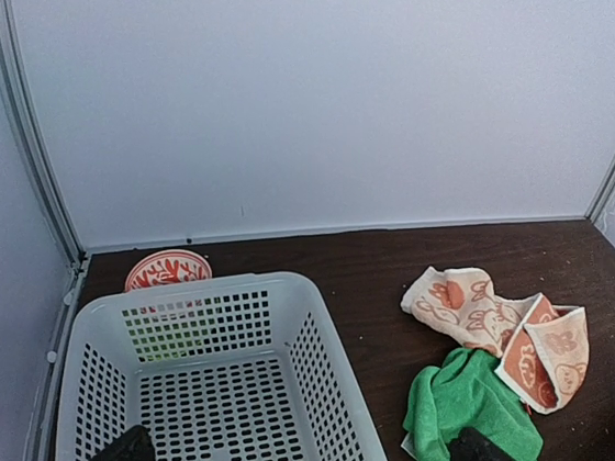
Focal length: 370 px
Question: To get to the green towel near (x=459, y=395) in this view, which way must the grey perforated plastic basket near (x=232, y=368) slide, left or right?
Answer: Right

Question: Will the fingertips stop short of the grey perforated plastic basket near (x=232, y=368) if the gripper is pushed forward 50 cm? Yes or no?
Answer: No

